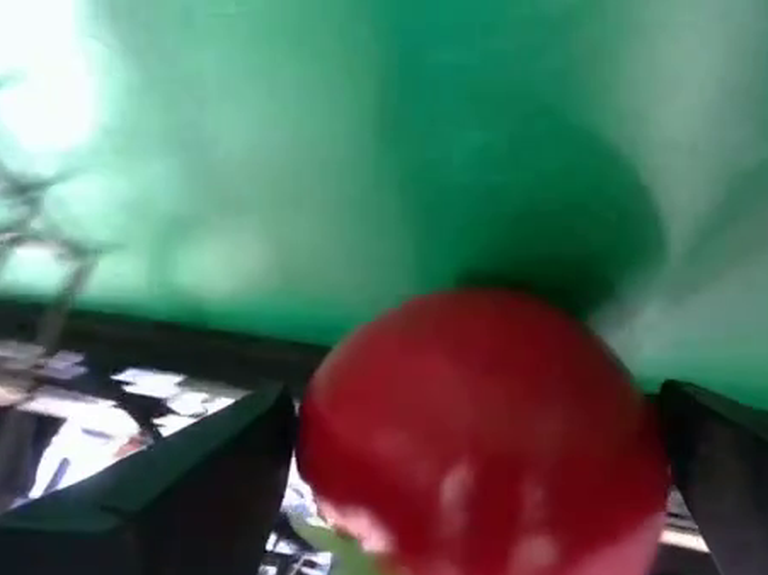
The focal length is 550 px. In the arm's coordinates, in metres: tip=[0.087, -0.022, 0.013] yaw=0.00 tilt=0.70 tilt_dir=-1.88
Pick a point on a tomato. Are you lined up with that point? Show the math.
Tomato: pixel (475, 446)
Where the gripper would land if it went straight down: (507, 280)
Error right in the image ≈ 0.001 m
Error up in the image ≈ 0.020 m, ignoring height (the point only appears below the landing spot because of the viewpoint)
Image right, in the arm's axes = (cos(yaw), sin(yaw)) = (cos(0.00), sin(0.00)) = (1.000, 0.000)
Image up, in the arm's axes = (-sin(yaw), cos(yaw)) = (0.000, 1.000)
Move = error right · image right + error up · image up = 0.001 · (1.000, 0.000) + 0.020 · (0.000, 1.000) = (0.001, 0.020) m
Goal = tip + move = (0.087, -0.022) + (0.001, 0.020) = (0.088, -0.002) m
Distance to move = √(0.001² + 0.020²) = 0.02002 m
Lined up (within 0.02 m)? 0.02002 ≥ 0.02, so no
